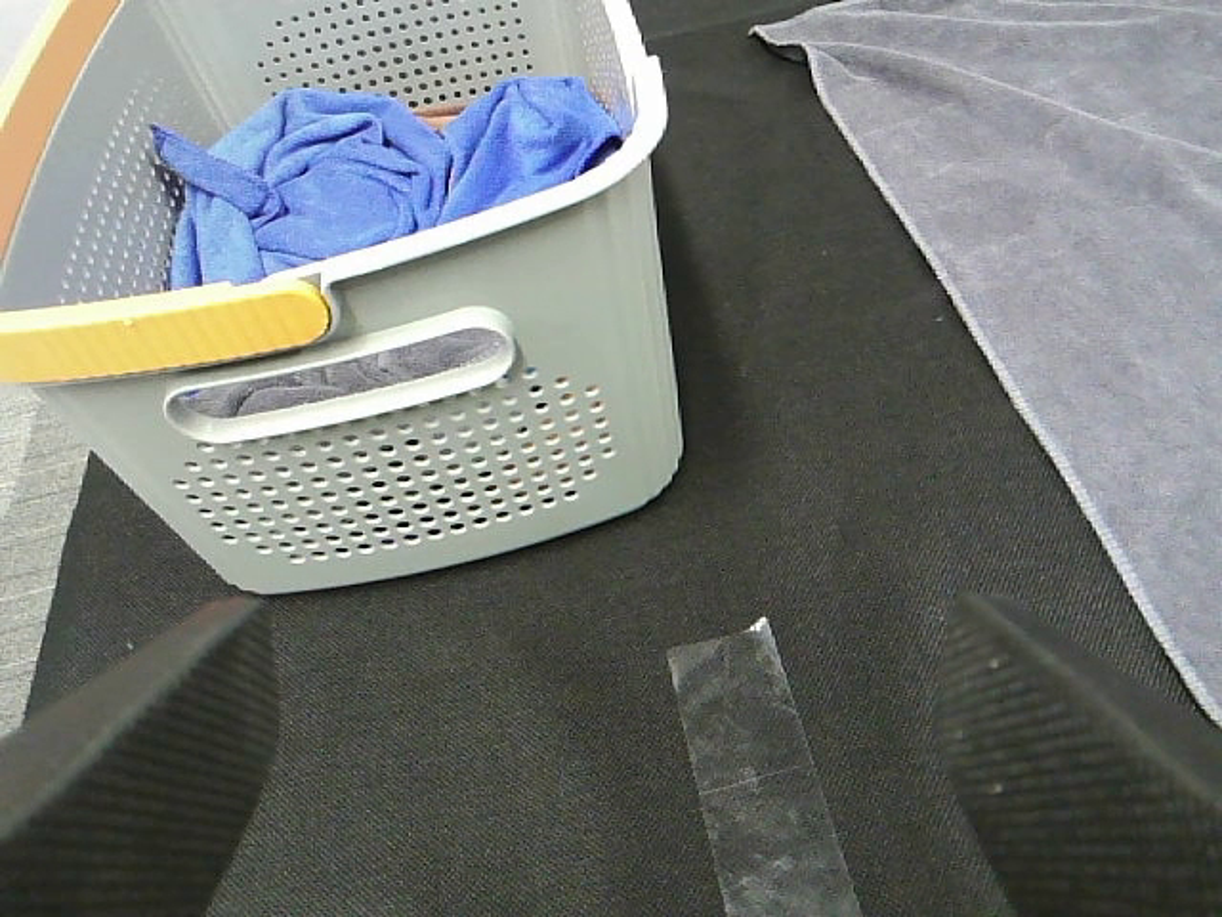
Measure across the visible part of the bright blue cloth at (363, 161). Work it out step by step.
Real size ≈ 24.0 cm
Edge pixels: (178, 210), (597, 100)
Apparent size = √((597 − 178)² + (210 − 100)²) = 433 px
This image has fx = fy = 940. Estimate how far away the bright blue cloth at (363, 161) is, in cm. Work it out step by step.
Depth = focal length × real size ÷ apparent size = 940 × 24.0 ÷ 433 = 52.1 cm
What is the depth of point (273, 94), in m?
0.615
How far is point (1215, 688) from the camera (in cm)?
35.1
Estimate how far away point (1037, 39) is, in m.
0.630
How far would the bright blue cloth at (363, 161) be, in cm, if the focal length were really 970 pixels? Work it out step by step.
Depth = focal length × real size ÷ apparent size = 970 × 24.0 ÷ 433 = 53.8 cm
